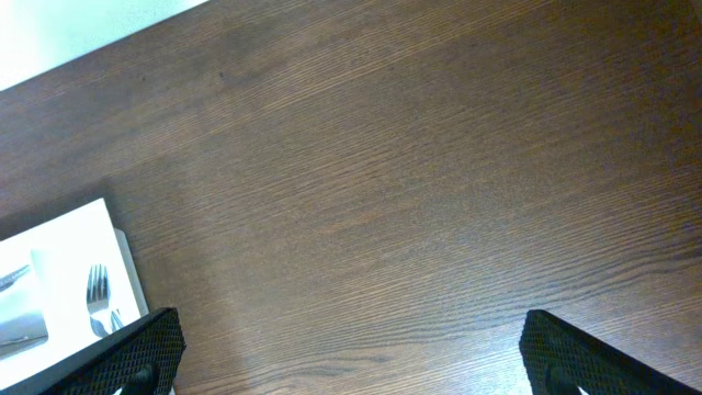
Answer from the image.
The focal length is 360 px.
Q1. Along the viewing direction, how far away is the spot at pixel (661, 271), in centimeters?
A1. 31.5 centimeters

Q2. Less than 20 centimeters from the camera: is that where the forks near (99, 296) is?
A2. nope

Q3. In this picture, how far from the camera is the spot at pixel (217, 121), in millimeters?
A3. 380 millimeters

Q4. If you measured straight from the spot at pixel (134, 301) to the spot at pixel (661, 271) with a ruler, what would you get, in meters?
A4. 0.479 meters

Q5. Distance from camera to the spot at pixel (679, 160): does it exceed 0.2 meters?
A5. yep

